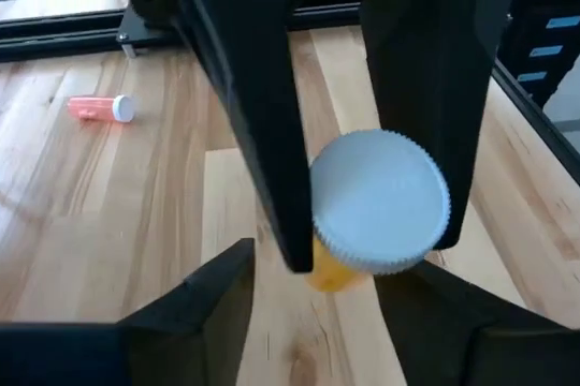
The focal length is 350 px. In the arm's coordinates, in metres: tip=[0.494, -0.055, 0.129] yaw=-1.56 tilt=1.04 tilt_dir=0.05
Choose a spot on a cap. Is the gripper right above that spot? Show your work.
Cap: pixel (382, 201)
Where the gripper would land: (321, 256)
Error right in the picture ≈ 0.011 m
Error up in the picture ≈ -0.013 m (measured parallel to the ground, though from here the point appears above the landing spot)
Picture right, in the arm's axes = (cos(yaw), sin(yaw)) = (cos(-1.56), sin(-1.56)) = (0.011, -1.000)
Picture up, in the arm's axes = (-sin(yaw), cos(yaw)) = (1.000, 0.011)
Move = error right × picture right + error up × picture up = 0.011 × (0.011, -1.000) + (-0.013) × (1.000, 0.011) = (-0.013, -0.011) m
Goal = tip + move = (0.494, -0.055) + (-0.013, -0.011) = (0.481, -0.066) m
Length of the move = √((-0.013)² + (-0.011)²) = 0.017 m
Lined up (within 0.02 m)? 0.017 < 0.02, so yes
